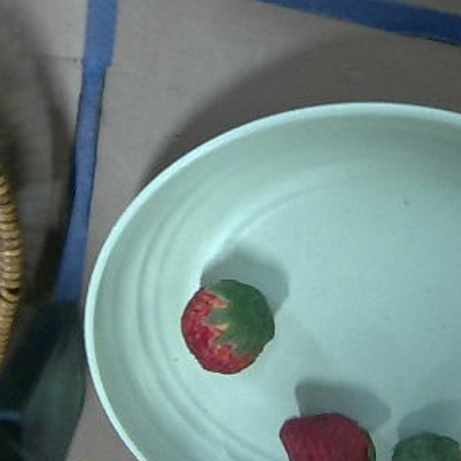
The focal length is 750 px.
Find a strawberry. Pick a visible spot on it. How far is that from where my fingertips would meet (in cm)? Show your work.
Where the fingertips would meet: at (305, 314), depth: about 15.9 cm
Strawberry: at (227, 318), depth: about 24.9 cm
Forward = object depth - fingertip depth = 24.9 - 15.9 = 9.0 cm
Right of the fingertips: about -2.0 cm
Down from the fingertips: about 2.3 cm
Distance = sqrt(forward^2 + right^2 + down^2) = sqrt(9.0^2 + (-2.0)^2 + 2.3^2) = 9.5 cm
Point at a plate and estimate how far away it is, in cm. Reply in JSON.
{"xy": [402, 232], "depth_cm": 24.8}
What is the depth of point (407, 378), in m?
0.277
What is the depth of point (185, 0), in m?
0.231
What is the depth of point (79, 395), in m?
0.144
